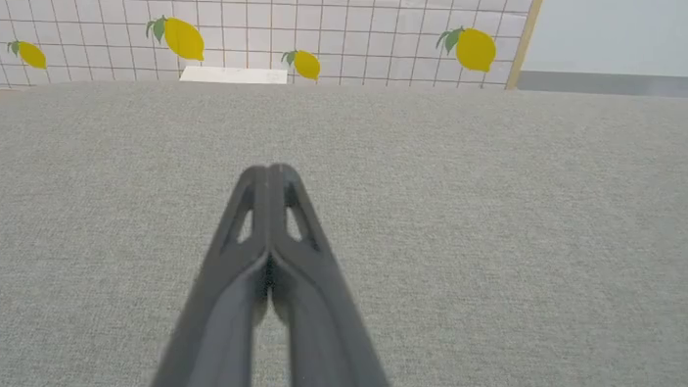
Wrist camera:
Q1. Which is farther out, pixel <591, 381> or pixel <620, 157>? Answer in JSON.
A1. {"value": "pixel <620, 157>"}

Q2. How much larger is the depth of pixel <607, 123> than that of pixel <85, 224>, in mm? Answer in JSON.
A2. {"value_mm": 174}

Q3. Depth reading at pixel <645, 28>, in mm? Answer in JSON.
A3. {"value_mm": 1211}

